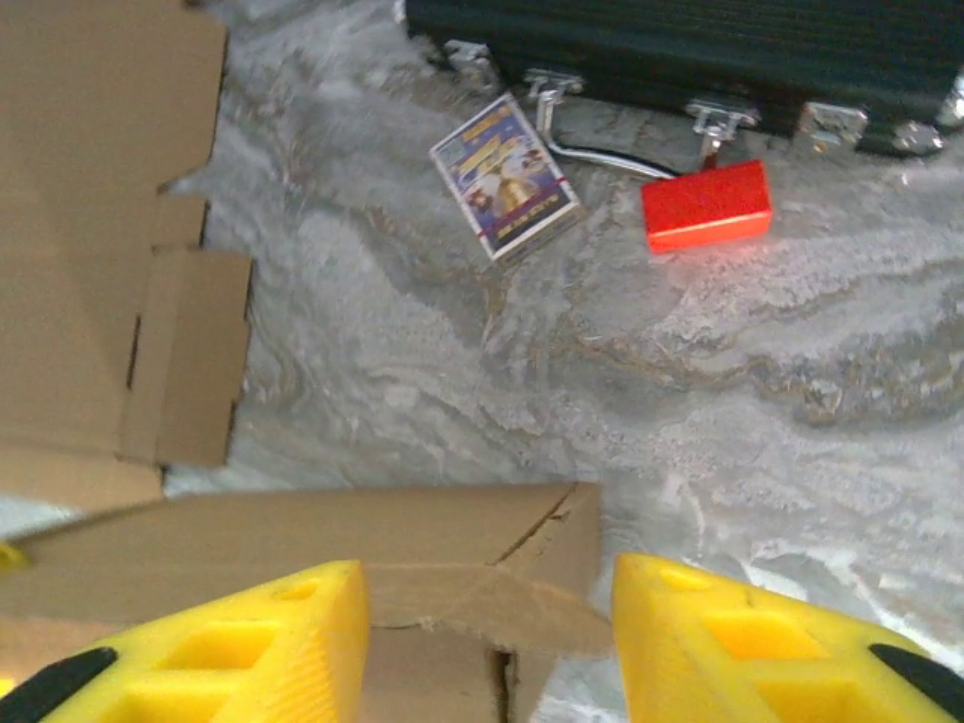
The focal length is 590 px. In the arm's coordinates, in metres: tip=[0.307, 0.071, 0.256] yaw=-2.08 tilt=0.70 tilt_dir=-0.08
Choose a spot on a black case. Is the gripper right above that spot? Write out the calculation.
Black case: at (884, 59)
Going straight down, the gripper lands at: (640, 502)
Offset right in the image ≈ 0.120 m
Offset up in the image ≈ 0.184 m
Image right, in the arm's axes = (cos(yaw), sin(yaw)) = (cos(-2.08), sin(-2.08)) = (-0.487, -0.873)
Image up, in the arm's axes = (-sin(yaw), cos(yaw)) = (0.873, -0.487)
Move = offset right * image right + offset up * image up = 0.120 * (-0.487, -0.873) + 0.184 * (0.873, -0.487) = (0.102, -0.194) m
Goal = tip + move = (0.307, 0.071) + (0.102, -0.194) = (0.409, -0.123) m
Distance to move = sqrt(0.102^2 + (-0.194)^2) = 0.219 m
Lined up (within 0.02 m)? 0.219 >= 0.02, so no
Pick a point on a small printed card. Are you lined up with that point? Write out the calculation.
Small printed card: at (514, 195)
Going straight down, the gripper lands at: (640, 502)
Offset right in the image ≈ -0.057 m
Offset up in the image ≈ 0.176 m
Image right, in the arm's axes = (cos(yaw), sin(yaw)) = (cos(-2.08), sin(-2.08)) = (-0.487, -0.873)
Image up, in the arm's axes = (-sin(yaw), cos(yaw)) = (0.873, -0.487)
Move = offset right * image right + offset up * image up = -0.057 * (-0.487, -0.873) + 0.176 * (0.873, -0.487) = (0.181, -0.036) m
Goal = tip + move = (0.307, 0.071) + (0.181, -0.036) = (0.488, 0.035) m
Distance to move = sqrt(0.181^2 + (-0.036)^2) = 0.185 m
Lined up (within 0.02 m)? 0.185 >= 0.02, so no
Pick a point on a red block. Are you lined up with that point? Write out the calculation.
Red block: at (720, 204)
Going straight down, the gripper lands at: (640, 502)
Offset right in the image ≈ 0.053 m
Offset up in the image ≈ 0.147 m
Image right, in the arm's axes = (cos(yaw), sin(yaw)) = (cos(-2.08), sin(-2.08)) = (-0.487, -0.873)
Image up, in the arm's axes = (-sin(yaw), cos(yaw)) = (0.873, -0.487)
Move = offset right * image right + offset up * image up = 0.053 * (-0.487, -0.873) + 0.147 * (0.873, -0.487) = (0.103, -0.118) m
Goal = tip + move = (0.307, 0.071) + (0.103, -0.118) = (0.410, -0.047) m
Distance to move = sqrt(0.103^2 + (-0.118)^2) = 0.157 m
Lined up (within 0.02 m)? 0.157 >= 0.02, so no
